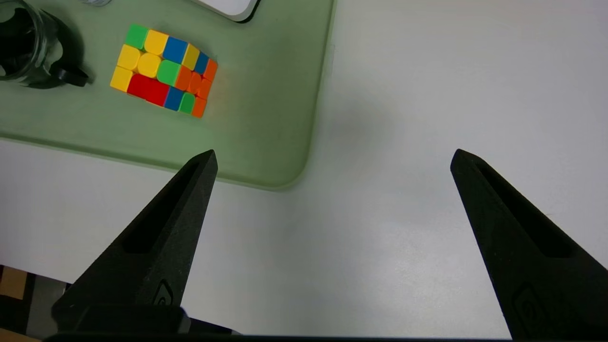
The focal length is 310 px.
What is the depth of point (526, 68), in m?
0.25
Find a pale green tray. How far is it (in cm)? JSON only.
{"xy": [89, 119], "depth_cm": 31.8}
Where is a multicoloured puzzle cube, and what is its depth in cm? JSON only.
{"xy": [163, 71], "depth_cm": 24.3}
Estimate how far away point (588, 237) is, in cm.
24.6
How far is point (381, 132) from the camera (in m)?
0.27
